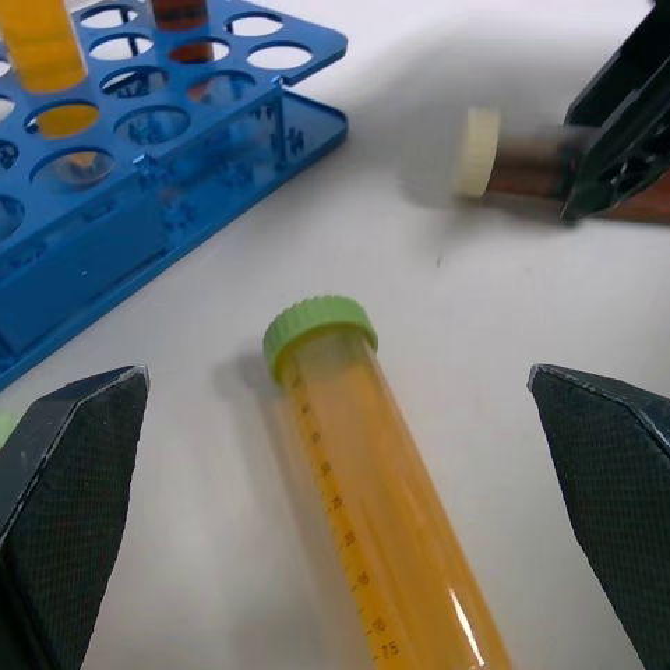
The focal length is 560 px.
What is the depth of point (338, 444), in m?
0.138
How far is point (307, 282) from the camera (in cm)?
20.7
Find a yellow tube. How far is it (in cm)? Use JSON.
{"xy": [423, 613], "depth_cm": 11.5}
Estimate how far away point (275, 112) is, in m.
0.225
